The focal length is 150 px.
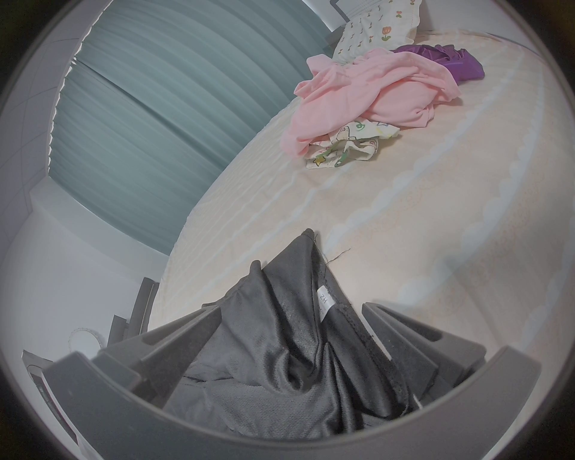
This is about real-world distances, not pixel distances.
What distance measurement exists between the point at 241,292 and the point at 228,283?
64 millimetres

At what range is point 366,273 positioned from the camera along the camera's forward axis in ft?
0.360

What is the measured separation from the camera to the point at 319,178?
0.209 meters

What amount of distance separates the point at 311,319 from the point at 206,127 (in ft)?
5.153

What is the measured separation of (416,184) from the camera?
0.358 feet

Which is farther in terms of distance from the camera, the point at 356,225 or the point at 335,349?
the point at 356,225

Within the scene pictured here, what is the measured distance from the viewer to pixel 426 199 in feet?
0.324

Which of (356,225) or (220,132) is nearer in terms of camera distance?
(356,225)

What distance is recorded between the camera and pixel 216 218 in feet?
1.589

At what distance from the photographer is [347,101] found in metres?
0.156

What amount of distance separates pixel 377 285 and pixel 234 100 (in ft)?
5.014

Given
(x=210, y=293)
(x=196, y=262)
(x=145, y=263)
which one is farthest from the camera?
(x=145, y=263)

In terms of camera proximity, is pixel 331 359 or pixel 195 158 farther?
pixel 195 158

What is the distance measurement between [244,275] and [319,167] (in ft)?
0.641

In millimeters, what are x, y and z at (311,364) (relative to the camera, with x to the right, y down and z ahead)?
(17, 95, 88)

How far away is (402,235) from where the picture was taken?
0.102m

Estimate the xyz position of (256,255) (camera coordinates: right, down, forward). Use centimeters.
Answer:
(-4.5, 3.7, 22.3)

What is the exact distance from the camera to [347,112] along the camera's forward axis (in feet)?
0.523

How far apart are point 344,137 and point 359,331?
0.627ft

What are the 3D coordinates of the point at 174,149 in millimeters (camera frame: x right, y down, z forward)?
(-1066, -759, 1165)

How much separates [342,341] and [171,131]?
173.4 centimetres

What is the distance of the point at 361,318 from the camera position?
3.81 inches

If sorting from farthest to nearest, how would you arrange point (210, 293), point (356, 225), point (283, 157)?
point (283, 157) > point (210, 293) > point (356, 225)
